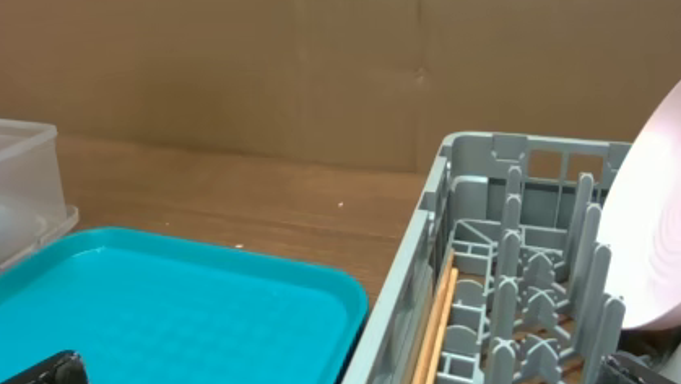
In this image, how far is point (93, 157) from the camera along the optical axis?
0.723 meters

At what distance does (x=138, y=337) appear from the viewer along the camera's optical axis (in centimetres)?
38.1

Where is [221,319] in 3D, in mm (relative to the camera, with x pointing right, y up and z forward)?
(-89, -96, 397)

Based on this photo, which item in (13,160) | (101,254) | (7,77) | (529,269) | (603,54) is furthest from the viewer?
(7,77)

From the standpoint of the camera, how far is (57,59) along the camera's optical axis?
0.769 m

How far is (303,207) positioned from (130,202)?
0.197 m

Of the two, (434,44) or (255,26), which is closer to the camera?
(434,44)

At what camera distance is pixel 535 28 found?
1.735ft

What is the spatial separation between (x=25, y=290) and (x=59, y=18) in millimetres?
462

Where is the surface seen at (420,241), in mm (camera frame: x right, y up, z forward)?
(47, -29, 309)

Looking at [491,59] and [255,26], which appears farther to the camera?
[255,26]

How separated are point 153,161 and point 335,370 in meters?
0.470

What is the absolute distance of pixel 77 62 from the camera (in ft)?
2.486

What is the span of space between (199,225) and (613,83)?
442 millimetres

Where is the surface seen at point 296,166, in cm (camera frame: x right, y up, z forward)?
(-5.6, 3.2, 67.2)

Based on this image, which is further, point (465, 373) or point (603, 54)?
point (603, 54)

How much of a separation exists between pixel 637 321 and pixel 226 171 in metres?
0.492

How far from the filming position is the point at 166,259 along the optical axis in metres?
0.474

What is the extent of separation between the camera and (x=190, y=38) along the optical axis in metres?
0.671

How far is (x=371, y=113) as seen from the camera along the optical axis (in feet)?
2.062

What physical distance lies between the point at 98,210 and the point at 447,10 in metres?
0.433

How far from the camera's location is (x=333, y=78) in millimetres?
626

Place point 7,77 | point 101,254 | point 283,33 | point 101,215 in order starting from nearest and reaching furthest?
1. point 101,254
2. point 101,215
3. point 283,33
4. point 7,77
